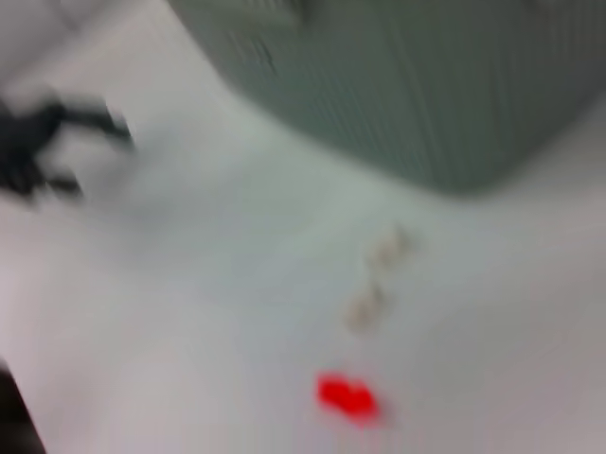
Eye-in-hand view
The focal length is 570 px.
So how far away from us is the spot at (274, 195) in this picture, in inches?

18.5

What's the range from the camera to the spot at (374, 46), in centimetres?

30.0

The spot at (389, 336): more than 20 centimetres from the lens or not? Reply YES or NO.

YES

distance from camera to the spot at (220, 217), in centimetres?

47.9

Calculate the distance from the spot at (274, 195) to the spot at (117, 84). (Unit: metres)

0.327

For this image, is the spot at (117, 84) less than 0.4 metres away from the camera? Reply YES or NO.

NO

